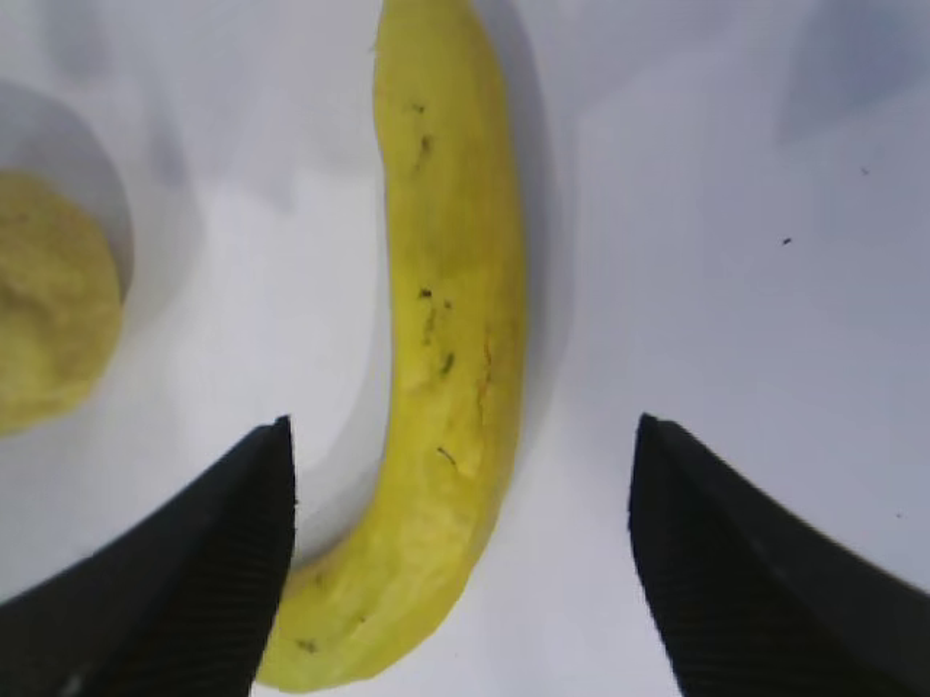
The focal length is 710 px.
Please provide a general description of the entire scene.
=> A curved yellow banana with dark marks lies on a pale surface near the middle of the view. A rounded yellow object is partly visible at the left edge. Two dark gripper fingers extend into the view from the bottom.
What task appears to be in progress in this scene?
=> The gripper appears to be positioned to pick up the banana.
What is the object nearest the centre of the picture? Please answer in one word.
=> Banana
Robot self-check: advance 5 inches in gripper direction; still short of the point near (51, 298)? Write 1 for yes and 0 for no.
=> 0
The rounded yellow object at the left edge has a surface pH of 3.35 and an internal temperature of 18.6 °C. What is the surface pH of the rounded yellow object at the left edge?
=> The surface pH of the rounded yellow object is 3.35.
